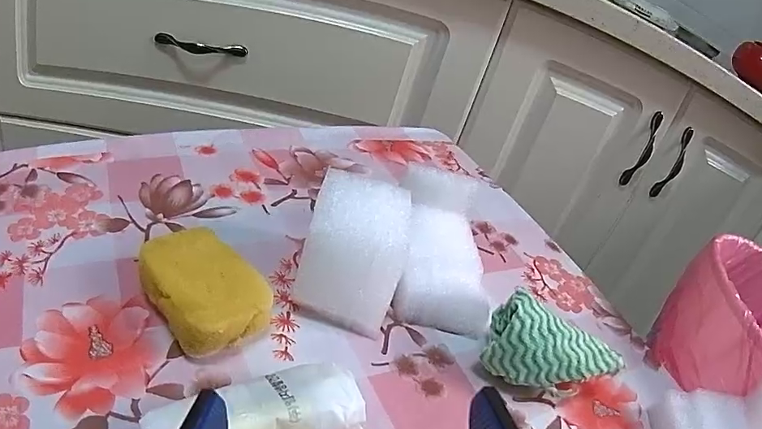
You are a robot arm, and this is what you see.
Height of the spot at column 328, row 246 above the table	5.2 cm
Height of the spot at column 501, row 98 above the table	1.7 cm
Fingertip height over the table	9.4 cm
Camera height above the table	20.4 cm
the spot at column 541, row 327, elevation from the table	4.5 cm
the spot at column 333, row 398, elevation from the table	3.2 cm
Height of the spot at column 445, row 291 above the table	2.5 cm
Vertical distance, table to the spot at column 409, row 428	0.0 cm
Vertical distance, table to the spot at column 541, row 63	8.4 cm
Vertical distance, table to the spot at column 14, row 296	0.0 cm
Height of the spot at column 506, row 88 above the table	3.4 cm
